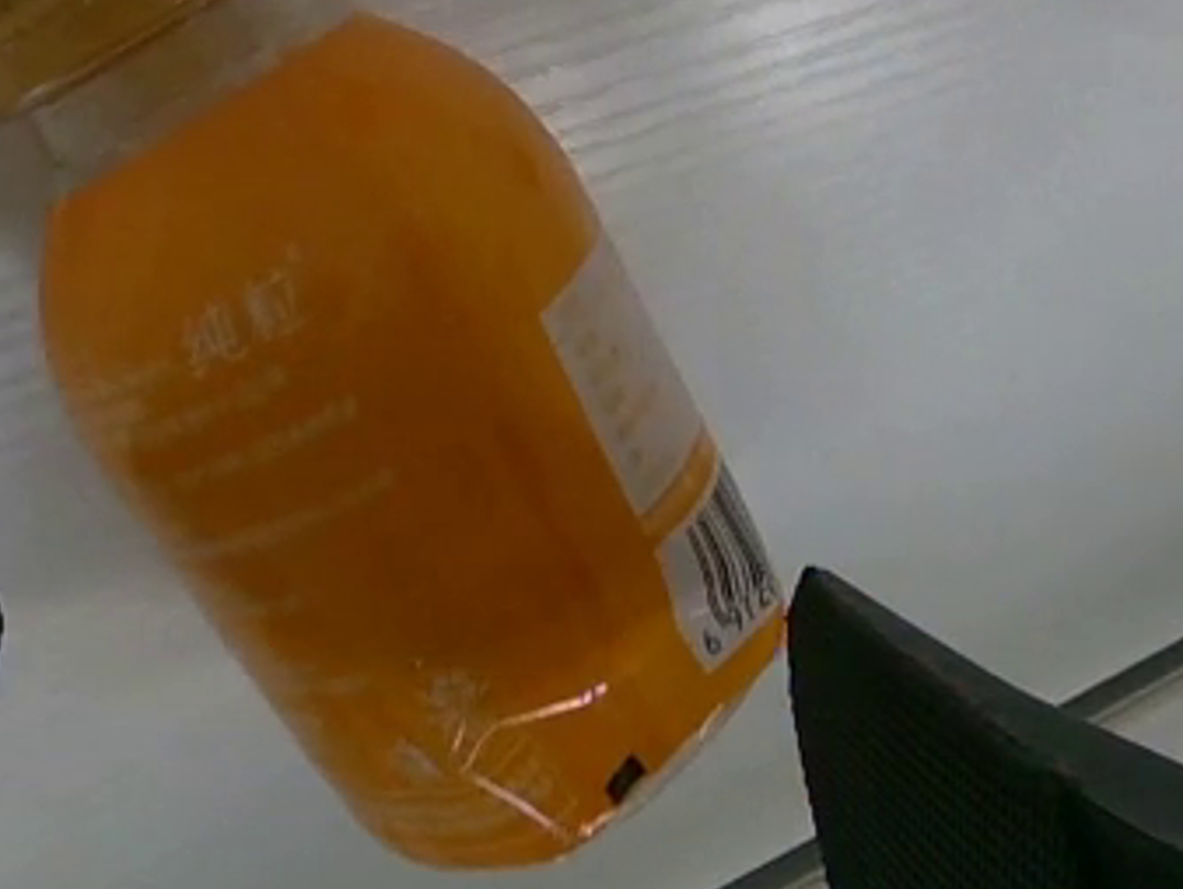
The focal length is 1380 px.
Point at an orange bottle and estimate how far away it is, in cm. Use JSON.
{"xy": [355, 351], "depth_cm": 12.9}
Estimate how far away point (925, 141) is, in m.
0.223
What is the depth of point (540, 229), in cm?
13.9
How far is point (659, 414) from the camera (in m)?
0.149
